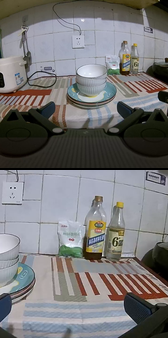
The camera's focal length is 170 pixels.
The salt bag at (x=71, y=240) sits 27.8 in from the camera.
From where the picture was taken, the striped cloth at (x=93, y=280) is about 20.8 in away.
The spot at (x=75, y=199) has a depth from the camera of 27.5 in.
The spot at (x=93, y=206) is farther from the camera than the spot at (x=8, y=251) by 14.2 in.
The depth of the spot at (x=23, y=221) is 26.9 in.
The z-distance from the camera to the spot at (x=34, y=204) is 26.4 in.
